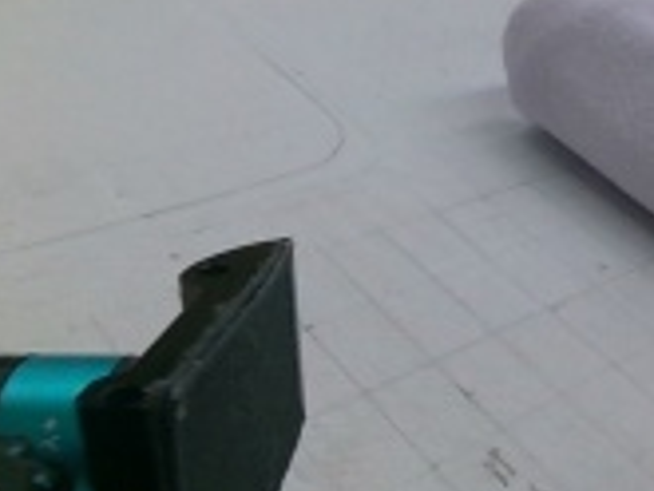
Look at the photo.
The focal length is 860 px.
Does the spot at <461, 168> fall at a range of less than 20cm from the camera? Answer yes or no.
No
Does the spot at <636, 429> fall at a range of less than 30cm from the camera? Answer yes or no.
Yes
Does the spot at <505, 53> fall at a range of less than 50cm from the camera? Answer yes or no.
Yes
Does the spot at <315, 41> fall at a range of less than 50cm from the camera? Answer yes or no.
Yes
Does the spot at <426, 283> fall at a range of less than 10cm from the camera? Answer yes or no.
No
Does the spot at <529, 366> fall at a range of less than 48cm from the camera? Answer yes or no.
Yes
What depth would a depth sensor at the camera report for the spot at <568, 370>?
20.3cm
